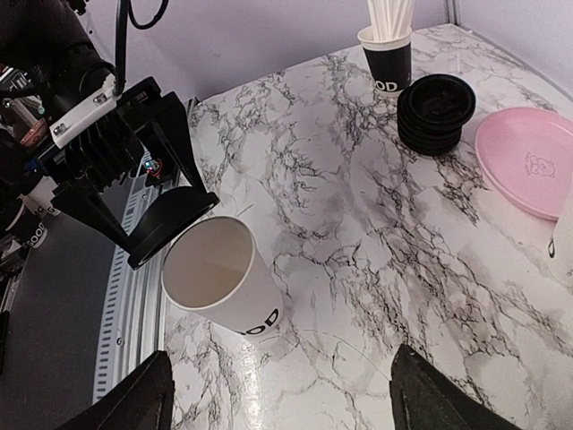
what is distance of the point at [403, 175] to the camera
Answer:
Approximately 36.8 centimeters.
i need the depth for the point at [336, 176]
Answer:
Approximately 40.7 centimeters.
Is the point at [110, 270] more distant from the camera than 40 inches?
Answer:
no
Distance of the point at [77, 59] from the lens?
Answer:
16.3 centimeters.
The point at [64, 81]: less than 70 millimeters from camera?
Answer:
no
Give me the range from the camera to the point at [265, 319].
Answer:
I'd estimate 27.3 centimeters.
